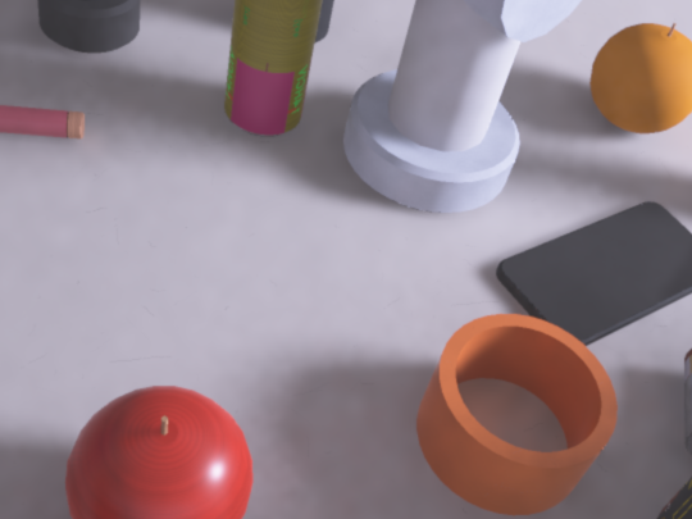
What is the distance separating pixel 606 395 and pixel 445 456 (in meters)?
0.088

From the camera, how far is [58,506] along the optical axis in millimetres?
421

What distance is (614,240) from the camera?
60.3cm

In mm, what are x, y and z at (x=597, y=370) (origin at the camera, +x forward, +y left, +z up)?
(471, -130, -58)

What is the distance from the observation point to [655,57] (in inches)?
25.51

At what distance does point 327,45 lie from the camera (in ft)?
2.320

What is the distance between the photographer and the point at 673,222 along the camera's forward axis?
626 millimetres

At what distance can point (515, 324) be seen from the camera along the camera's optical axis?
482mm

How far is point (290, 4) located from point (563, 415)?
284 mm

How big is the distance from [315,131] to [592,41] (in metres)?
0.292

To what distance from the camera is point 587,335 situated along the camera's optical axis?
541 millimetres

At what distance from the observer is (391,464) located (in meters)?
0.467

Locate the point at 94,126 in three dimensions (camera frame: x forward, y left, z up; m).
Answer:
(0.598, 0.163, 0.086)

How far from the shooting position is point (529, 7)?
497mm

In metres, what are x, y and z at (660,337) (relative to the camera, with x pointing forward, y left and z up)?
(0.562, -0.195, -0.048)

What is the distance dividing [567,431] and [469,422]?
0.089 m
